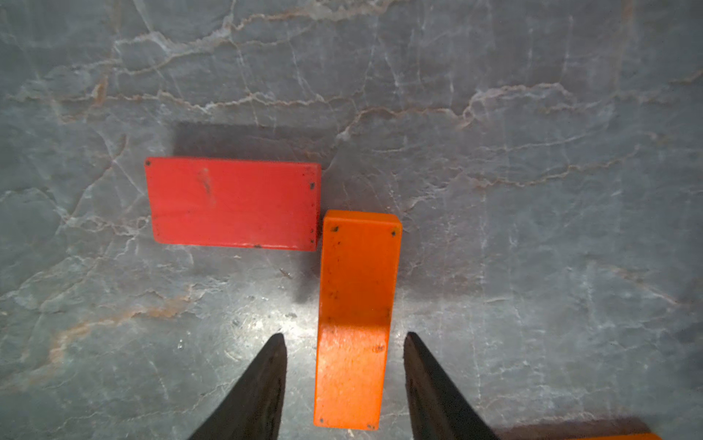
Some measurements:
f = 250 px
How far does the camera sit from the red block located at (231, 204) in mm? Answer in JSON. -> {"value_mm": 90}
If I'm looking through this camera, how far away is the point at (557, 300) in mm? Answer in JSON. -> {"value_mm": 111}
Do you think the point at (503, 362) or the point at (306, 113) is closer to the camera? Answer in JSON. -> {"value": "point at (306, 113)"}
